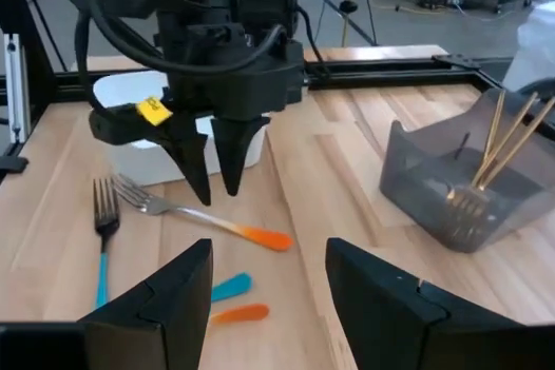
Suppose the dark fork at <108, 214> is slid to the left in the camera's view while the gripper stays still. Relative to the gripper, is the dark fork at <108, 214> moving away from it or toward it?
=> Away from it
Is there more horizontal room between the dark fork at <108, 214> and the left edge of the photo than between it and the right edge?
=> No
